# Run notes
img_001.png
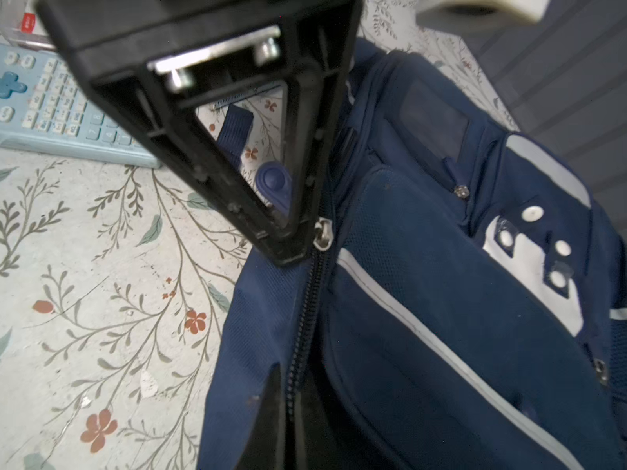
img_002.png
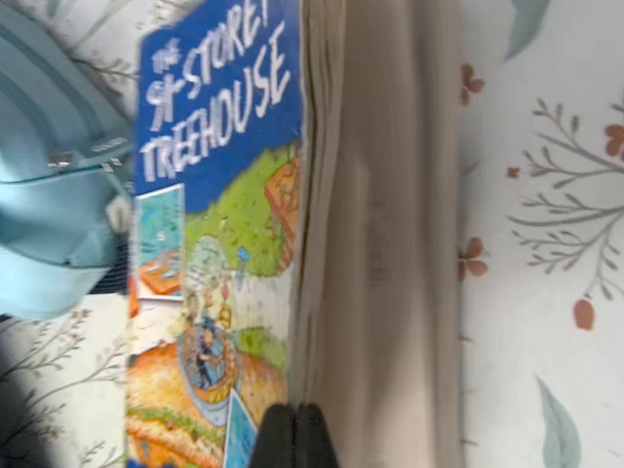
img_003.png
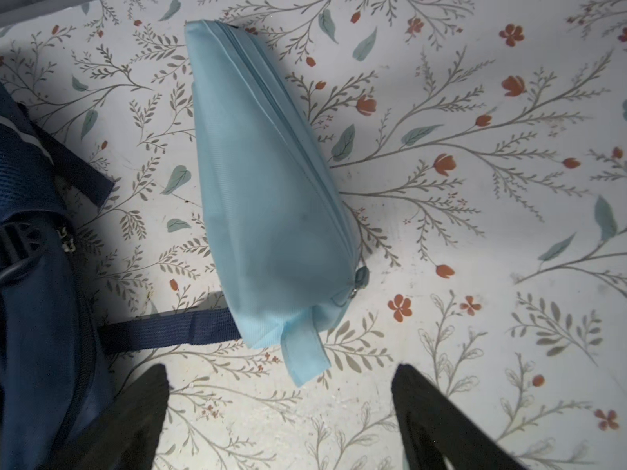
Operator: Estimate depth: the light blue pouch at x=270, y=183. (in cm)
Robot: 14.8 cm.
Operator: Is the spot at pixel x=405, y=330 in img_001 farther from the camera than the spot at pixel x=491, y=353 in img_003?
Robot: No.
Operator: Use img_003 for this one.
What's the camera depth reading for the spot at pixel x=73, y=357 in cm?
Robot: 16.0 cm.
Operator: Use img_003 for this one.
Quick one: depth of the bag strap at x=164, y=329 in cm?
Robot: 20.9 cm.
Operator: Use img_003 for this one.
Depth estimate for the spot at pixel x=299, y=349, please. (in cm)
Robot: 13.6 cm.
